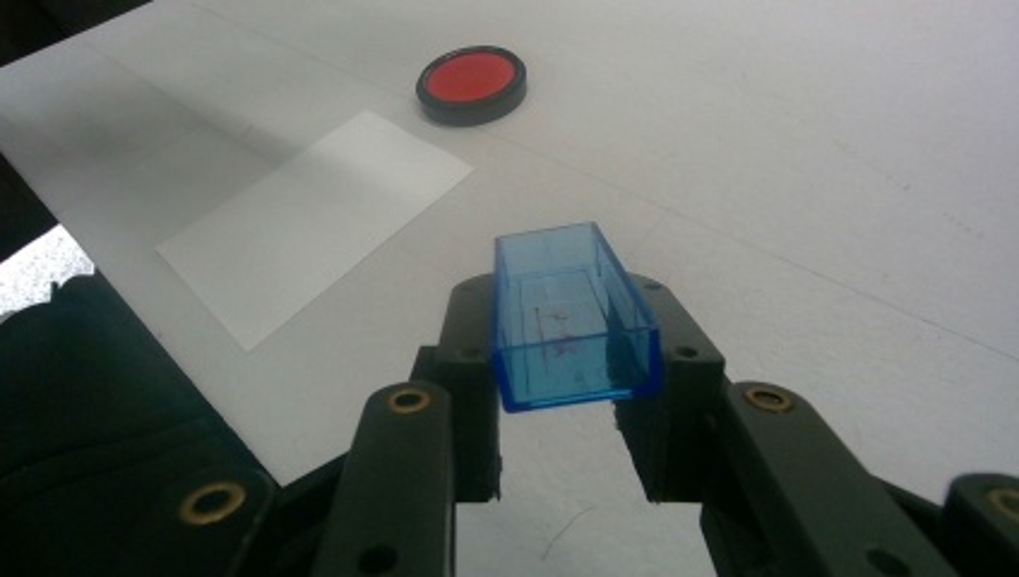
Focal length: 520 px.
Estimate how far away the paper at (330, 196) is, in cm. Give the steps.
Real span ≈ 14.6 cm
Edge pixels: (203, 300), (409, 134)
Span in the image = sqrt((409 - 203)^2 + (300 - 134)^2) = 265 px
Distance = focal length * real span / span in the image = 520 * 14.6 / 265 = 28.6 cm
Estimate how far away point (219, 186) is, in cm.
31.1
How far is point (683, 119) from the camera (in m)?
0.290
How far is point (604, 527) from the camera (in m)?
0.171
